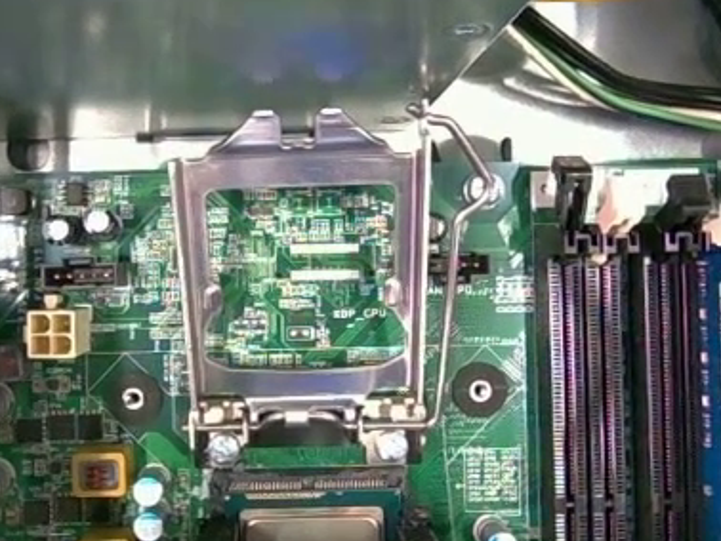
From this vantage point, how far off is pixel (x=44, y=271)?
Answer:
About 149 mm.
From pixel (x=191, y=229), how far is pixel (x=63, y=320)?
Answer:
About 36 mm.
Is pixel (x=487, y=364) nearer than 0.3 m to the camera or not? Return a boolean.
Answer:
True
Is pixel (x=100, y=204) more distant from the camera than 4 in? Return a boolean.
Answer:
True
